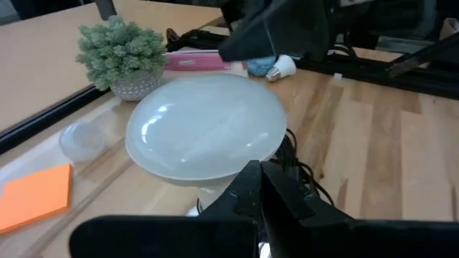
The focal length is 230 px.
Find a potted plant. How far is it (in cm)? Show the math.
Location: (122, 56)
Edge pixels: (108, 86), (133, 23)
Span in pixels = √((133 − 108)² + (86 − 23)²) = 68 px
True span ≈ 11.3 cm
Depth = focal length × true span / span in pixels = 230 × 11.3 / 68 = 38.2 cm
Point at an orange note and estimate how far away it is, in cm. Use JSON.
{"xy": [36, 196], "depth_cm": 28.4}
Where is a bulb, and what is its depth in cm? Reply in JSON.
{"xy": [284, 68], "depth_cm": 47.5}
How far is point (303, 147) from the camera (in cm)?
34.3
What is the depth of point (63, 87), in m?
0.513
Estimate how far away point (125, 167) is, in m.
0.326
